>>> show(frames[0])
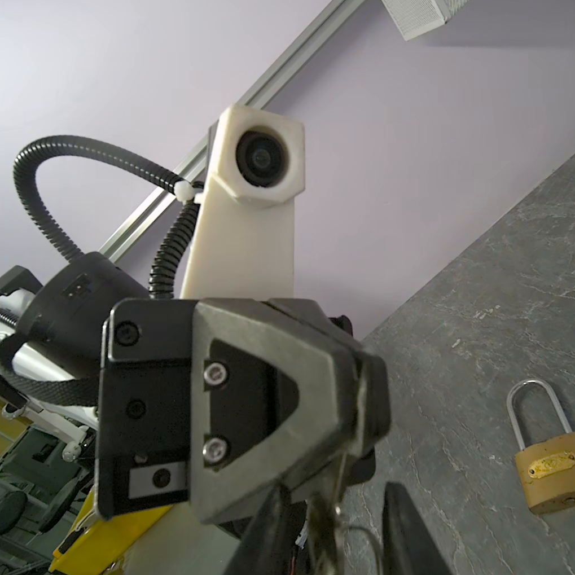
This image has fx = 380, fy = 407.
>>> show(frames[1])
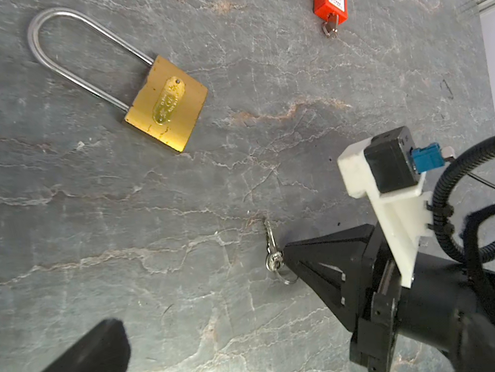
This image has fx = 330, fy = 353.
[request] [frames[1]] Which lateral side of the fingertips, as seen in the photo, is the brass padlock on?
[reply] Left
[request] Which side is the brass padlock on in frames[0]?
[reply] Right
